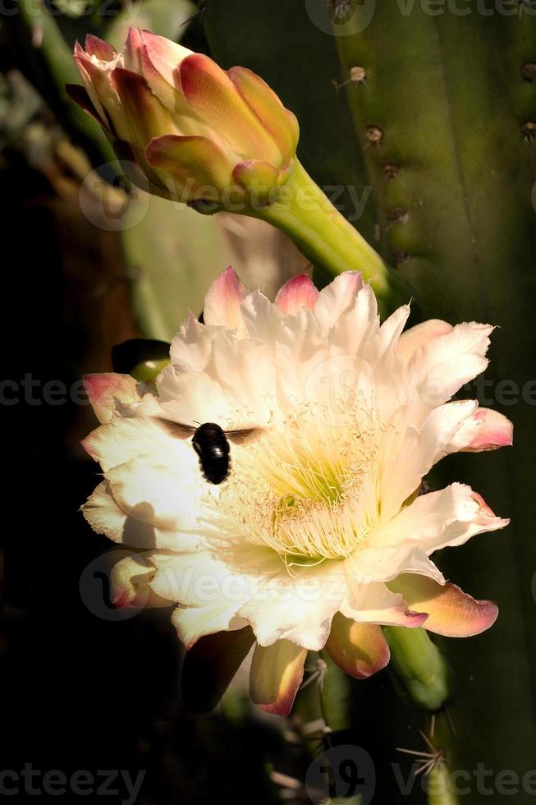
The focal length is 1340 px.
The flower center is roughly 2.0 inches across.
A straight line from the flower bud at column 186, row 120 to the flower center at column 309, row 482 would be 5.5 inches long.
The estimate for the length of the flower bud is 3.0 inches.
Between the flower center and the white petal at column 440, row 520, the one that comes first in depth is the white petal.
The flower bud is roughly 1.8 inches across.
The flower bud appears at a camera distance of 16.8 inches.
